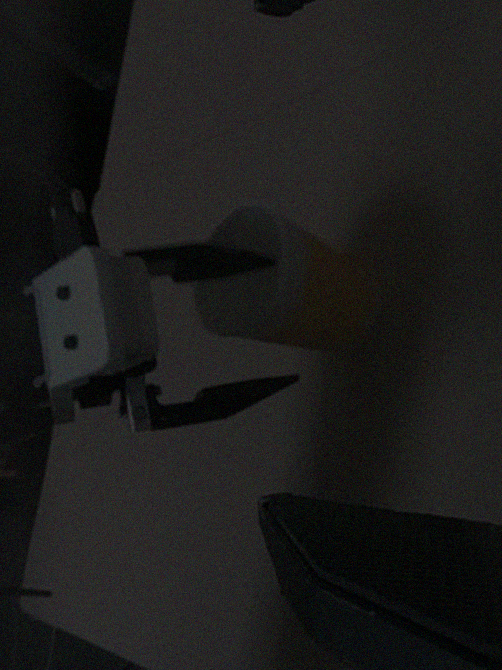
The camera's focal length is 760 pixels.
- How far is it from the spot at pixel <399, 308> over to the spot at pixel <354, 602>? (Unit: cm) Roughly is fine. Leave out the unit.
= 32
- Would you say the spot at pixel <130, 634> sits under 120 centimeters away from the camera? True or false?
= True.
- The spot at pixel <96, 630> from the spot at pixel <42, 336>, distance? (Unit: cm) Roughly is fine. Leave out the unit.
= 33
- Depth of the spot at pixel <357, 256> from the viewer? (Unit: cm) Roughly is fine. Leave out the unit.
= 41
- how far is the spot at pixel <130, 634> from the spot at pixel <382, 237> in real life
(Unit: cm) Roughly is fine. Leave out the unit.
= 31
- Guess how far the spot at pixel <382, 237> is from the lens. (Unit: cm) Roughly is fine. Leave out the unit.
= 40
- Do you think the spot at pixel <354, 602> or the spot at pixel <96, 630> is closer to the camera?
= spot at pixel <354, 602>
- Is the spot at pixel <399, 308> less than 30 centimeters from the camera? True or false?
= False.
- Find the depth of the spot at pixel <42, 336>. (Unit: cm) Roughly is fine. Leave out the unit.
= 29
